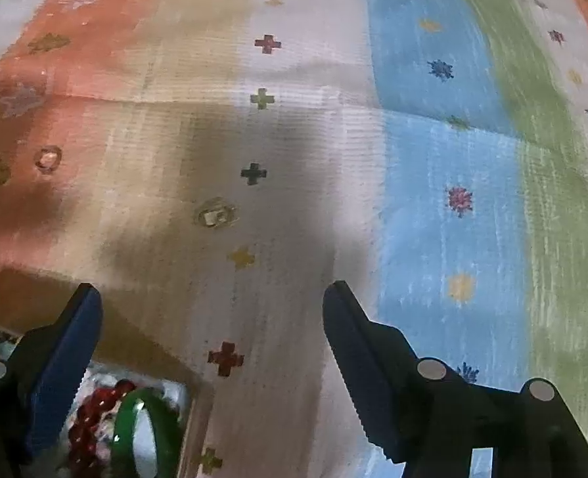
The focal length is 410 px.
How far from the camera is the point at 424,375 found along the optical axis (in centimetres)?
8.3

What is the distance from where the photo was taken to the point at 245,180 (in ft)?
0.809

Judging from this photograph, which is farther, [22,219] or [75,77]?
[75,77]

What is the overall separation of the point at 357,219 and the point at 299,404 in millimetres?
112

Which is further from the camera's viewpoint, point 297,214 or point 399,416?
point 297,214

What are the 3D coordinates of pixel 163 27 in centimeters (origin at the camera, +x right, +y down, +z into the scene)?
(-10.2, -17.2, 28.5)

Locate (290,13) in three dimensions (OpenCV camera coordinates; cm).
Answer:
(0.3, -18.7, 30.2)

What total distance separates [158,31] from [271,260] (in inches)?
8.26

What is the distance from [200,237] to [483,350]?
0.614 feet

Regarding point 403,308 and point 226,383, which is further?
point 403,308

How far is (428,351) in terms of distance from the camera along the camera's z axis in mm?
221

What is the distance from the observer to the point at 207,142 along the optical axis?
0.831ft

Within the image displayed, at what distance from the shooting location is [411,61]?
0.965ft

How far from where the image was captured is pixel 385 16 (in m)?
0.313

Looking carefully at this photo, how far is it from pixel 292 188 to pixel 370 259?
6.4 centimetres

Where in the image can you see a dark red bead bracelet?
(88, 425)

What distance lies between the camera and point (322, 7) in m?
0.309

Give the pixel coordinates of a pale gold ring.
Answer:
[215, 215]

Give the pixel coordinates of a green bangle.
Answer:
(148,459)

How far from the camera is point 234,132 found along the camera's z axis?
25.7cm
